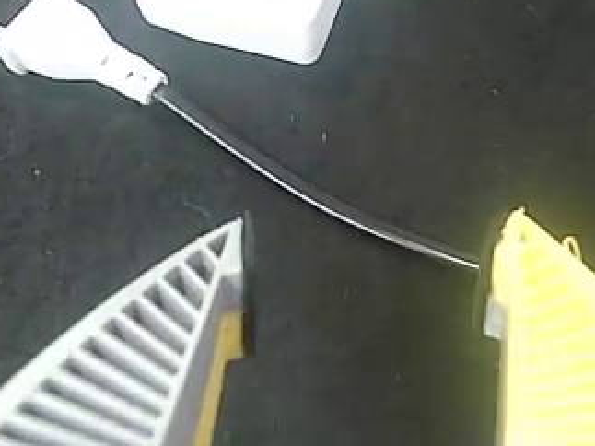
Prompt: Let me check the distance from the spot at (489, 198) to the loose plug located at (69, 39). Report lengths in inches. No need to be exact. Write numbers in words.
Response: Four inches.

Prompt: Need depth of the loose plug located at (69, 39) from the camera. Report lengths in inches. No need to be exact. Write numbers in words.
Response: Eight inches.

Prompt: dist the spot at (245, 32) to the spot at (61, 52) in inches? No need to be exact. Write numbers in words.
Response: Two inches.

